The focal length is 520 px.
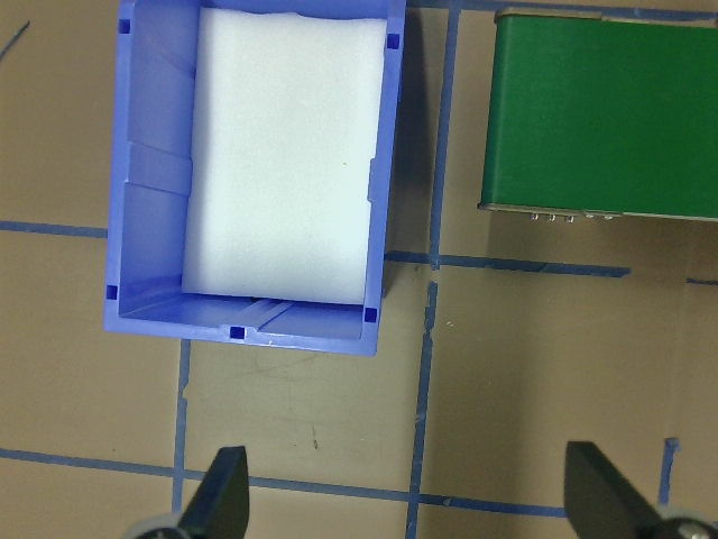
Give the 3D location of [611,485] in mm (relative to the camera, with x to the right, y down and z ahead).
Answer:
(56, 49, 117)

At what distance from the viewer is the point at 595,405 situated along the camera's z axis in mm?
495

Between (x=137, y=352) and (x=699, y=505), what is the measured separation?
570 mm

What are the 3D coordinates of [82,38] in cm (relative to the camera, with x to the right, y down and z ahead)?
(-27.6, -22.7, 50.9)

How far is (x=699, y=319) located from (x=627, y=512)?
45.5cm

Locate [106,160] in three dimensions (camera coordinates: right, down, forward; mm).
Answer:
(-256, -109, 515)

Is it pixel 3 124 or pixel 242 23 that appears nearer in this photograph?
pixel 242 23

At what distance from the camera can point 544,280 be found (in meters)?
0.491

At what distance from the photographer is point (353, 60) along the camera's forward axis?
0.461 meters

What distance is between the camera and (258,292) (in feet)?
1.563

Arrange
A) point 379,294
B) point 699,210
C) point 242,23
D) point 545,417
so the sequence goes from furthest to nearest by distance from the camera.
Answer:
point 545,417
point 242,23
point 699,210
point 379,294

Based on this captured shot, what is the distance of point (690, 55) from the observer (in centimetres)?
40.4

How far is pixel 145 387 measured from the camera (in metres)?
0.528

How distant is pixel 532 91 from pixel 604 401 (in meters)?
0.295

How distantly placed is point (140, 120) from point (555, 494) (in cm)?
49.7

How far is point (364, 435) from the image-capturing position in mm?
514

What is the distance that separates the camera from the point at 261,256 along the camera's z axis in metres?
0.475

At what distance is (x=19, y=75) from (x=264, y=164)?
276 mm

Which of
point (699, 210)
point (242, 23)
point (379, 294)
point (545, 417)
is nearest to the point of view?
point (379, 294)

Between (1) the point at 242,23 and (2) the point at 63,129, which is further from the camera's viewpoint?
(2) the point at 63,129

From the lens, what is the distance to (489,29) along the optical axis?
1.575 ft

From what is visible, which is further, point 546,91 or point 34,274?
point 34,274

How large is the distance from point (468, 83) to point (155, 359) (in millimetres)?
409
